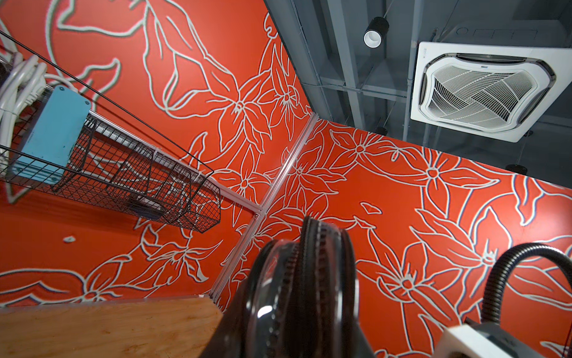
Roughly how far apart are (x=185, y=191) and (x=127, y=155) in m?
0.189

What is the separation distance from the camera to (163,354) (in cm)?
54.1

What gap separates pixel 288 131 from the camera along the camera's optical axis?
985 mm

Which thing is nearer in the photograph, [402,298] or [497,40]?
[402,298]

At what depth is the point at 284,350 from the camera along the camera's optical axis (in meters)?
0.064

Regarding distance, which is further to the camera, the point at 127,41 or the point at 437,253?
the point at 437,253

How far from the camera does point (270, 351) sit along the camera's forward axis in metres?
0.062

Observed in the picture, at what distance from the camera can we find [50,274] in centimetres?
50.2

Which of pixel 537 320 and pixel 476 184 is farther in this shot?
pixel 476 184

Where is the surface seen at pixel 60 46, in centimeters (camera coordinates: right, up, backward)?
(-39.4, 21.7, -37.6)

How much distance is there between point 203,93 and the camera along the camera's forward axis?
61.5 centimetres

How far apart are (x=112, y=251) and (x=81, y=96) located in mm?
393

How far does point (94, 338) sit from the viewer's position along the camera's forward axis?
48.6 cm

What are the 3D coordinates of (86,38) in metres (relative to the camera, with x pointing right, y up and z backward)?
(-0.370, 0.245, -0.397)

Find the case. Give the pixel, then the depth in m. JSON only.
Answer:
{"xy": [302, 293], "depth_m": 0.080}

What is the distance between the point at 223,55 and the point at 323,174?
0.600m

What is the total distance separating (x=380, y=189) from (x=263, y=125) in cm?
53.4

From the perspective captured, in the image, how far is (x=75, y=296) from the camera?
0.556 m
